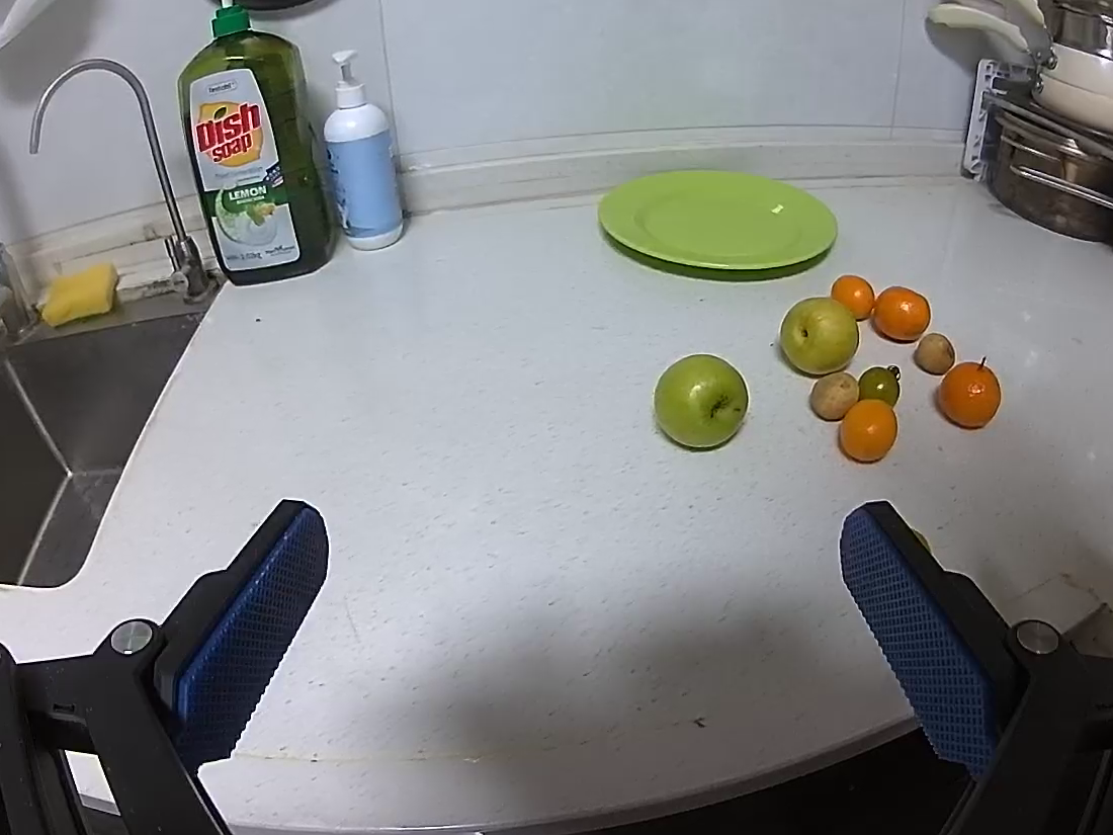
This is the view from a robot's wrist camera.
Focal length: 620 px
1. Camera stays still; the green dish soap bottle moves. Right or left to be horizontally centred?
right
2. in the frame, does the green plate at (x=694, y=220) sit left or right of the green dish soap bottle?
right
3. Regarding the picture, is the green dish soap bottle down or up from the green apple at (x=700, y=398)?
up
4. The green plate at (x=694, y=220) is fixed. To meet it, should the green apple go farther from the camera or closer to the camera? Reply with one of those two words.
farther
5. Which way across the photo must the green apple be dragged so that it reaches the green dish soap bottle? Answer right or left.
left
6. To head to the green plate at (x=694, y=220), should the green apple move down or up in the image?
up
7. Quick check: is the green apple too wide for fingers that open to 2.4 centimetres? Return a boolean.
true
